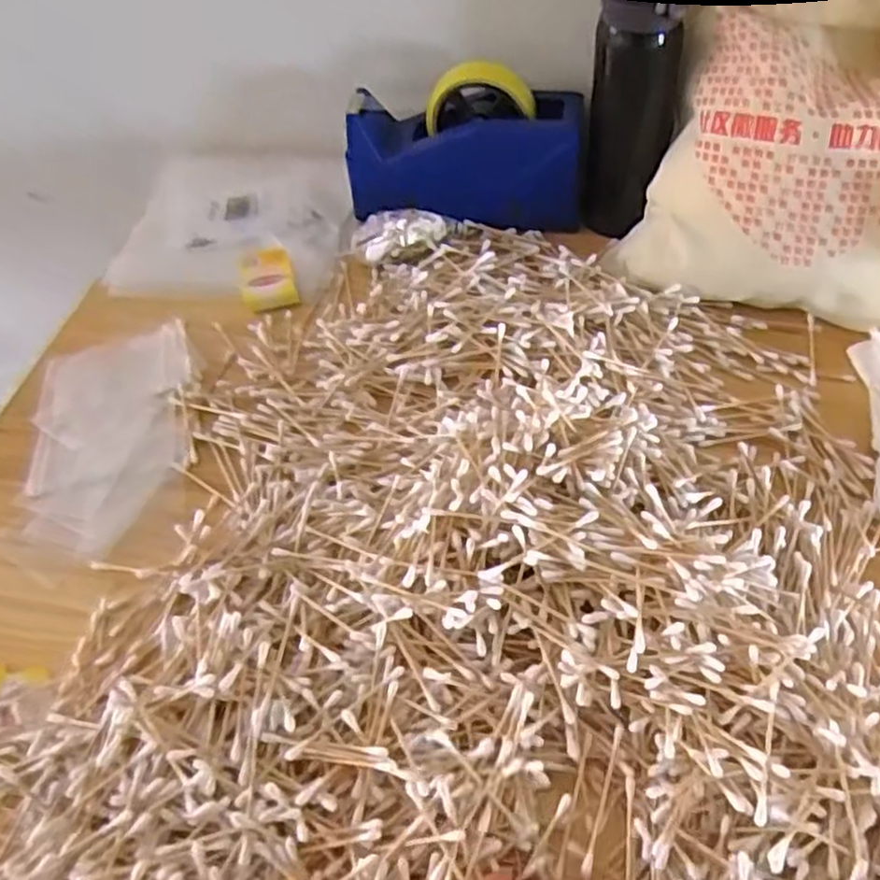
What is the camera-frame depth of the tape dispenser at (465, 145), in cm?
63.6
